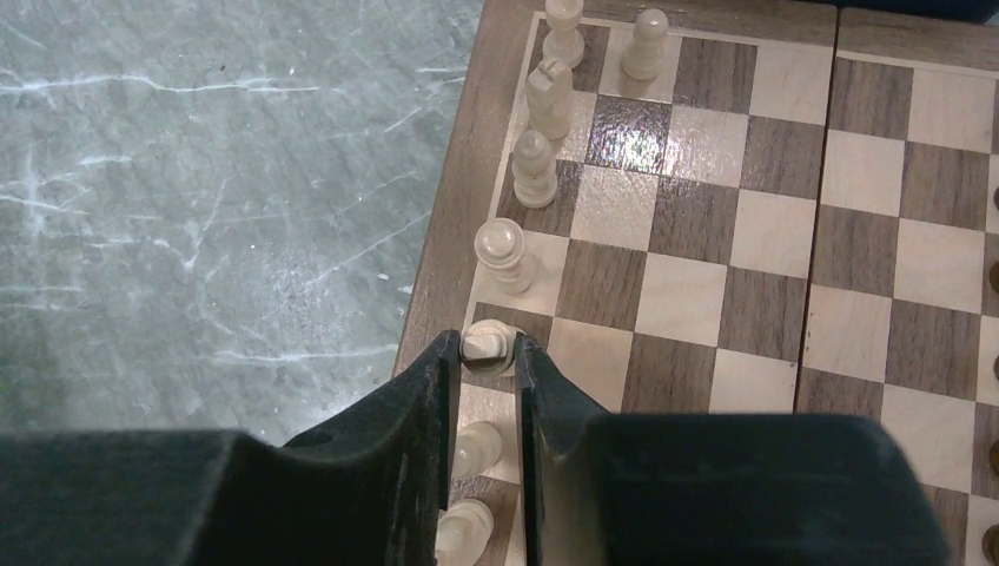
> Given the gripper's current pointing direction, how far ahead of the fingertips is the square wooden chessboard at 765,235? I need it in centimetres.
5.3
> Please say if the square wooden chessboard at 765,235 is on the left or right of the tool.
right
